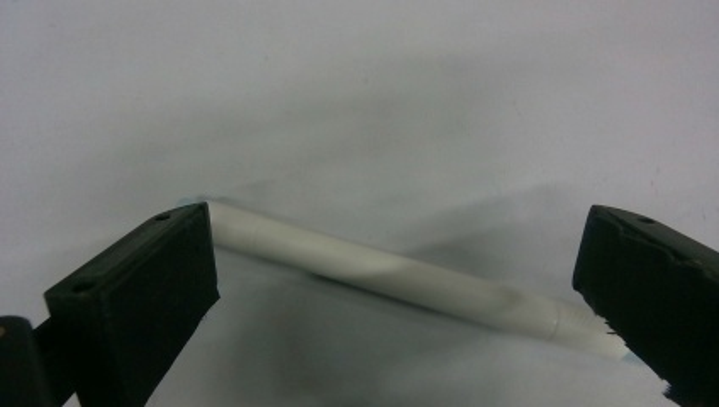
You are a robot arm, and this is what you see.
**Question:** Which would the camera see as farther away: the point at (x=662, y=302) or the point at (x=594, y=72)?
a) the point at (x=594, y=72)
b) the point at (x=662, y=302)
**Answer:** a)

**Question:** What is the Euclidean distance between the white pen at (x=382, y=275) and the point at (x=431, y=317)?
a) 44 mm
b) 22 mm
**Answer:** b)

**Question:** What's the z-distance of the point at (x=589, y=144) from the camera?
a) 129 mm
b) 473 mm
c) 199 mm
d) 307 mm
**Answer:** a)

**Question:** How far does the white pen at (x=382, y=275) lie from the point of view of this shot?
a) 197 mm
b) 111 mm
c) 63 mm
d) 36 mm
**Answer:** b)

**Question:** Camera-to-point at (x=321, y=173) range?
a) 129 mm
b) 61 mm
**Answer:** a)

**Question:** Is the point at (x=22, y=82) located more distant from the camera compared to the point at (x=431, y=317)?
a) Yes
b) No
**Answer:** a)

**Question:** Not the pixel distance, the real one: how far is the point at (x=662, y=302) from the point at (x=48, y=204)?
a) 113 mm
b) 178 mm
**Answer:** b)

